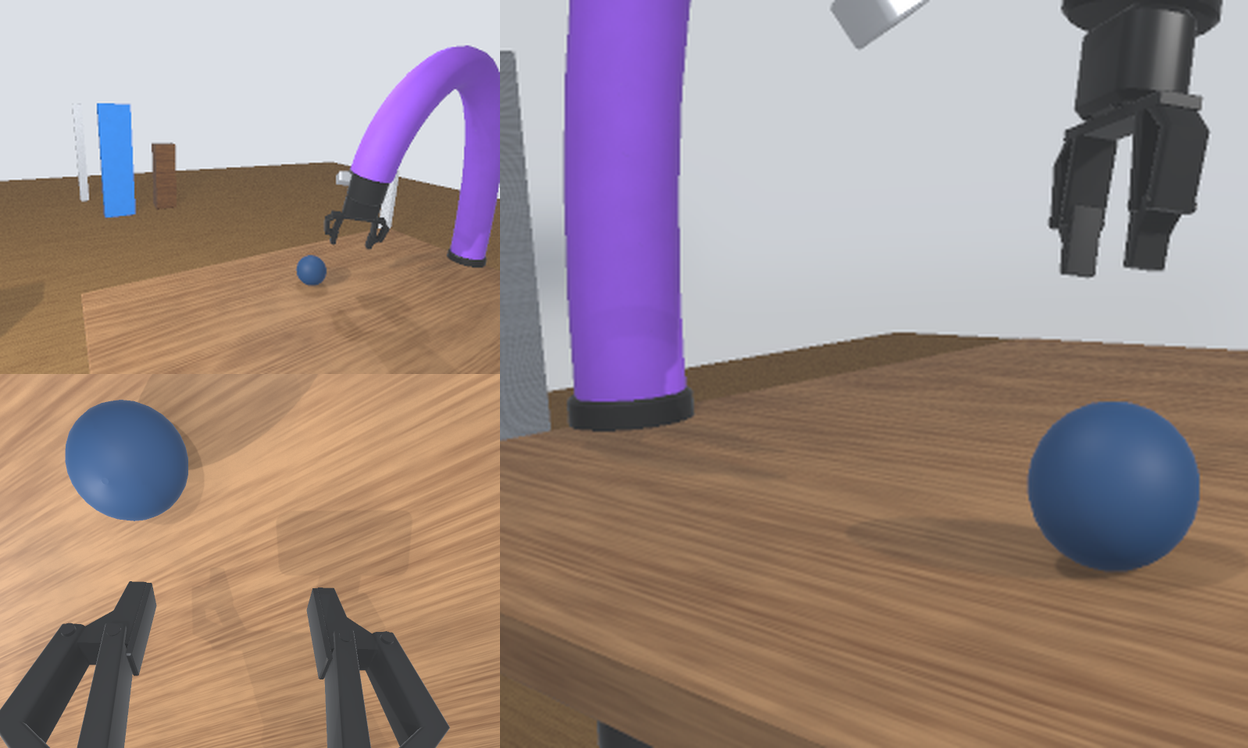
range to the ball seen at [126, 461] ... 16.1 cm.
point [125, 407] depth ... 16.7 cm.
closest to lens, point [125, 518] or point [29, 635] ... Point [125, 518].
point [497, 530] distance from viewpoint ... 23.3 cm.
